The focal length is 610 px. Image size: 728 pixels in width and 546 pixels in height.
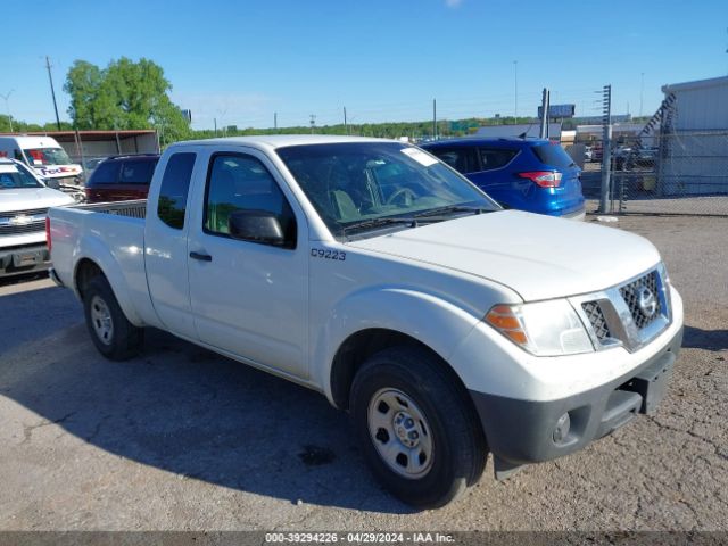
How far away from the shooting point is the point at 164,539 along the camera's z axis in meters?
3.02

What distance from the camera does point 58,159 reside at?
25.7m

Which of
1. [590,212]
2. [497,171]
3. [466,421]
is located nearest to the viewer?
[466,421]

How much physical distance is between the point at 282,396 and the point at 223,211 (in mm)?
1482

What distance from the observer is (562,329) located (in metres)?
2.70

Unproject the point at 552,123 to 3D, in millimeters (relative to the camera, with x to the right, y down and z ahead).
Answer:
(16021, -12730, 52000)

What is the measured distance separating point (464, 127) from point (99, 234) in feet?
211

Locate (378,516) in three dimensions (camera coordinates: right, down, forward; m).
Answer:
(0.07, 1.24, 3.11)

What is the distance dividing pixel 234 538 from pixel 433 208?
7.43 feet

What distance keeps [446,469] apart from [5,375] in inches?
169

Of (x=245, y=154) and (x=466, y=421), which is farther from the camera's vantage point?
(x=245, y=154)

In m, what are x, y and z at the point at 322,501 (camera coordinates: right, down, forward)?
(-0.22, 1.22, 3.27)

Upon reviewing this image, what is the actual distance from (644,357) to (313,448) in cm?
201

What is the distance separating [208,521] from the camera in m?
3.14

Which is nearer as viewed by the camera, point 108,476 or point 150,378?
point 108,476

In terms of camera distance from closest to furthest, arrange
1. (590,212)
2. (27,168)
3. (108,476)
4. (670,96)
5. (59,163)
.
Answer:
(108,476), (27,168), (590,212), (670,96), (59,163)

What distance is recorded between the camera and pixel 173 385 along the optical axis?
495 cm

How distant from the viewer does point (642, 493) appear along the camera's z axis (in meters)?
3.19

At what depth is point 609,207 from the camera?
14680 mm

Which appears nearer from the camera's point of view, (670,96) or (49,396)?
(49,396)

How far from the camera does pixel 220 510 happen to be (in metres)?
3.23

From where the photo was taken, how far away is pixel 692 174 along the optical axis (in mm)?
17422

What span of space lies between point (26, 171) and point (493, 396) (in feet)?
35.8
